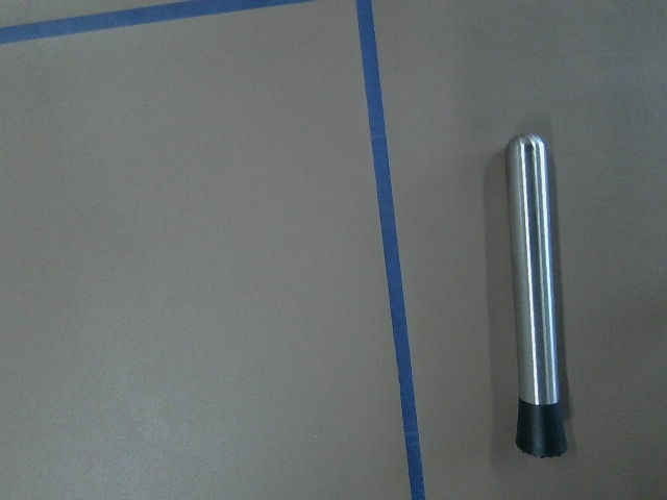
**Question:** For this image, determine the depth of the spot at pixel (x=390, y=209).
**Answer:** Its depth is about 32.2 cm.

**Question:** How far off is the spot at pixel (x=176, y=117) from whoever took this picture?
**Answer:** That's 31.4 cm.

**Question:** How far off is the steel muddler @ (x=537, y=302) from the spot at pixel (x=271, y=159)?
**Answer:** Looks like 19.5 cm.

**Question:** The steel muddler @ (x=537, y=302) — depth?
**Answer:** It's 31.0 cm away.

